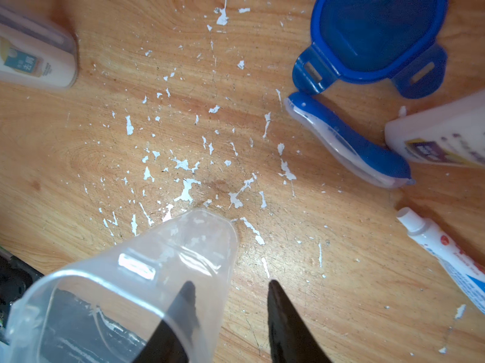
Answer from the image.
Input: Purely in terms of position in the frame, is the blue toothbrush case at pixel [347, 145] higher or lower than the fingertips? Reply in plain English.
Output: The blue toothbrush case at pixel [347, 145] is higher in the frame.
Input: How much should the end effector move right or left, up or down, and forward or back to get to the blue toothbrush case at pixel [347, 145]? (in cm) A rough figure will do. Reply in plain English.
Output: Looks like 9 centimeters to the right, 4 centimeters up and 9 centimeters forward.
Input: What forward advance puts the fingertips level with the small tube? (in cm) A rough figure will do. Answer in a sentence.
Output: The small tube is 4 centimeters ahead.
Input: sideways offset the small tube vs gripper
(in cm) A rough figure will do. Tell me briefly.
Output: Probably 16 centimeters to the right.
